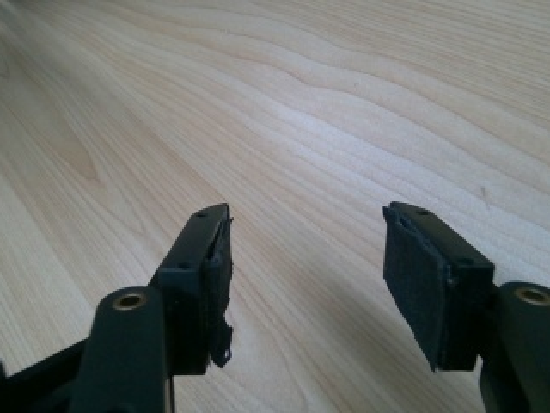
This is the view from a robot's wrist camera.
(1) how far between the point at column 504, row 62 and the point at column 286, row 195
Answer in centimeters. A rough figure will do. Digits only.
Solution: 11
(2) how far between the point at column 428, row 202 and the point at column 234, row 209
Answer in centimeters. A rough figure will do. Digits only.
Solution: 8
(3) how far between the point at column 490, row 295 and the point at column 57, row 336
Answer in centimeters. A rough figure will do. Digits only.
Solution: 17
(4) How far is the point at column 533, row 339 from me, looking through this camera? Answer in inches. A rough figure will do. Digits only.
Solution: 2
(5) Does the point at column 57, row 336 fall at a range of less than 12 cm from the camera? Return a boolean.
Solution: false
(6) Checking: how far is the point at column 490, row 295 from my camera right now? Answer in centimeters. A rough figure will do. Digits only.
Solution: 7
